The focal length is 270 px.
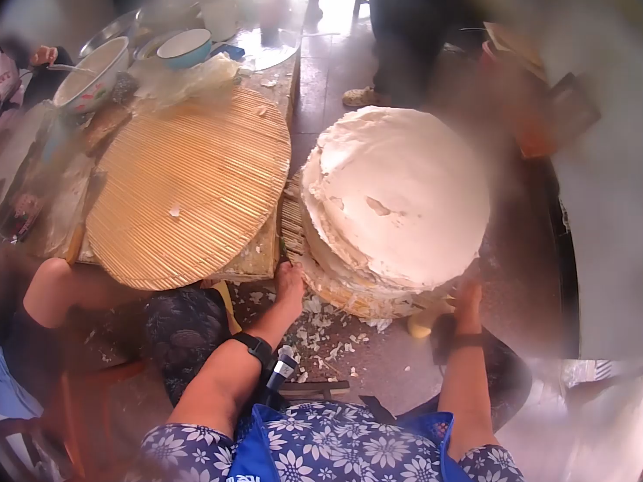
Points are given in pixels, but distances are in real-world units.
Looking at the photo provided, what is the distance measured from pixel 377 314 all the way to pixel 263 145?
40.3 cm

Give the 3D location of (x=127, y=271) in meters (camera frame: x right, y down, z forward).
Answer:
(-0.312, 0.049, 0.342)

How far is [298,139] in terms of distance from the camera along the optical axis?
3.217 feet

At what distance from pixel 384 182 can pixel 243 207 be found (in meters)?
0.23

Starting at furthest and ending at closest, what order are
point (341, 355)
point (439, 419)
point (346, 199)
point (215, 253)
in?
point (341, 355) → point (346, 199) → point (215, 253) → point (439, 419)

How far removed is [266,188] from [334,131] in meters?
0.17

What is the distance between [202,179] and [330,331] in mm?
593

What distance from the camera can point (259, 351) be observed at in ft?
1.23

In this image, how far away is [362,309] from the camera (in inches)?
21.40

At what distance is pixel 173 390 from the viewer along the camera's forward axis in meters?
0.31

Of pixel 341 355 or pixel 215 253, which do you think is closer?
pixel 215 253

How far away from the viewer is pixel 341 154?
1.416 ft

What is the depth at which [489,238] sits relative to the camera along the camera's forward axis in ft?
2.99

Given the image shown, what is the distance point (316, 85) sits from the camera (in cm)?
107.8

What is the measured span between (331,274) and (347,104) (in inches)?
32.39

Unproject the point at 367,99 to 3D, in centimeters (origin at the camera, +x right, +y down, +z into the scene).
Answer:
(19.7, -62.0, 103.2)

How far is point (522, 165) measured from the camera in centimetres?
89.2

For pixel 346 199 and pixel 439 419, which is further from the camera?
pixel 346 199

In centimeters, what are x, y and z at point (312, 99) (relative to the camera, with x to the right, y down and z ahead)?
(-4.4, -62.0, 105.3)

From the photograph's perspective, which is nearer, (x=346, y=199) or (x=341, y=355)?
(x=346, y=199)

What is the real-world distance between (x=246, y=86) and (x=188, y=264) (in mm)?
379

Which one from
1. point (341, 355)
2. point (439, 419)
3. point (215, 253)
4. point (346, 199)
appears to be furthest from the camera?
point (341, 355)

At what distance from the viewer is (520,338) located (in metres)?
0.78
